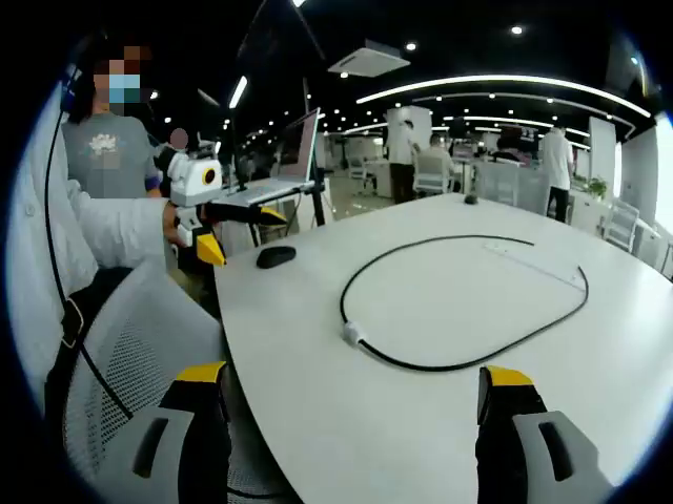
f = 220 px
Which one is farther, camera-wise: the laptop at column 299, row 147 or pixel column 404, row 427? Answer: Of the two, the laptop at column 299, row 147 and pixel column 404, row 427, the farther is the laptop at column 299, row 147.
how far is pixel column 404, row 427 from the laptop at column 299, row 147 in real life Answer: The 3D distance between the laptop at column 299, row 147 and pixel column 404, row 427 comes to 78.1 centimetres.
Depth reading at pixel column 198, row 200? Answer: The camera's distance to pixel column 198, row 200 comes out to 25.8 centimetres.
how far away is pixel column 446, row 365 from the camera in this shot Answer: Pixel column 446, row 365 sits 22.6 centimetres from the camera.
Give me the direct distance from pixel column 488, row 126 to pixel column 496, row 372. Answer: The 3D distance between pixel column 488, row 126 and pixel column 496, row 372 comes to 663.9 centimetres.
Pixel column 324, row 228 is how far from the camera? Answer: Judging by eye, pixel column 324, row 228 is 70.4 centimetres from the camera.
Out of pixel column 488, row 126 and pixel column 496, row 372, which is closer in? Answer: Of pixel column 488, row 126 and pixel column 496, row 372, the one in front from the camera's view is pixel column 496, row 372.
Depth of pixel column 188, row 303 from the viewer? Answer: Seen from the camera, pixel column 188, row 303 lies at a depth of 28.8 centimetres.
